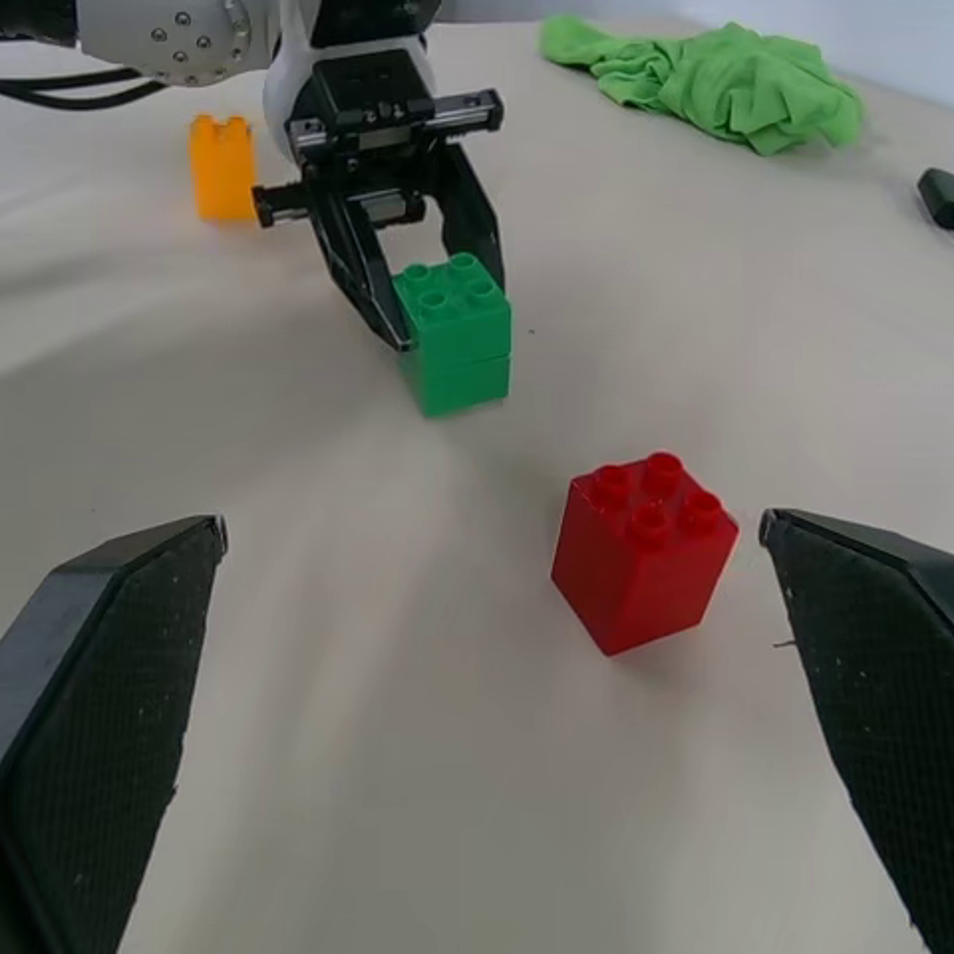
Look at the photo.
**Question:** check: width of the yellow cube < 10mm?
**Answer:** no

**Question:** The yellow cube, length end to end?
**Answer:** about 46mm

